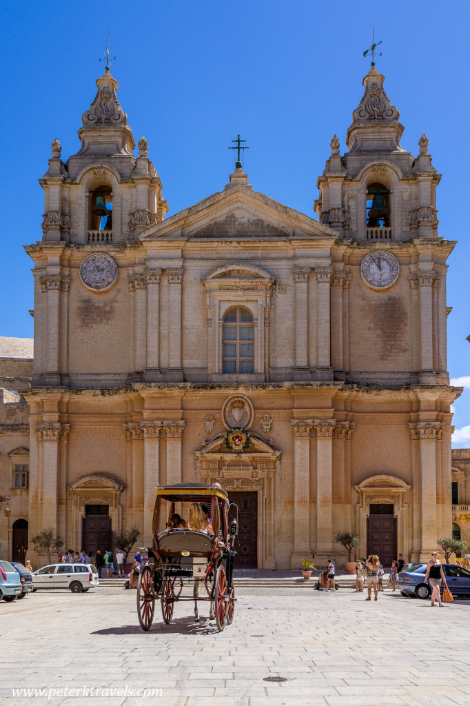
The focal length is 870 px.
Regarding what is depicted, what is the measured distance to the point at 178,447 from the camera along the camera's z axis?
37.2m

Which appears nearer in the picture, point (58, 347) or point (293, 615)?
point (293, 615)

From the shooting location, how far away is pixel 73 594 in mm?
30781

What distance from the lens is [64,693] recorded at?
11.5 meters

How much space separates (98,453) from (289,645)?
2369 centimetres

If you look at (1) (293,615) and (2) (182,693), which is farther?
(1) (293,615)

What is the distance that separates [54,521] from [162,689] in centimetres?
2690

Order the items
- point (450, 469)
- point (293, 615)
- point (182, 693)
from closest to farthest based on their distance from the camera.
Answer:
1. point (182, 693)
2. point (293, 615)
3. point (450, 469)

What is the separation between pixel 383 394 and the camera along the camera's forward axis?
124 ft

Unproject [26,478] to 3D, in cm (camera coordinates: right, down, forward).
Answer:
(-1058, 635, 4397)

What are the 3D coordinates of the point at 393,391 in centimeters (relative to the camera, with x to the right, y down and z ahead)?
(693, 167, 3781)

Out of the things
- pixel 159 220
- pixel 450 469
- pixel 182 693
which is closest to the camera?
pixel 182 693

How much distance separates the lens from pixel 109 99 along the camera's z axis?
42.4 metres

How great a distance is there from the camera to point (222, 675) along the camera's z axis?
12.8m

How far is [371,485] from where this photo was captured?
37.7m

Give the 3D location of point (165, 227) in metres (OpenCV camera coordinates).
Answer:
(-3.10, -5.54, 38.38)

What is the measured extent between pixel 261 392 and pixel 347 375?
4079mm

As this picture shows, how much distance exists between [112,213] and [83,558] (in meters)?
15.8

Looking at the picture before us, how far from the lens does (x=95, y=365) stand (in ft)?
129

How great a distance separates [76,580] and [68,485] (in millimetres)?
6989

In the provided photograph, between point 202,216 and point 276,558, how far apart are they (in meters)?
15.3

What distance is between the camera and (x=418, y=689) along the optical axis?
1183cm

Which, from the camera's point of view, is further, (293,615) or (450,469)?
(450,469)
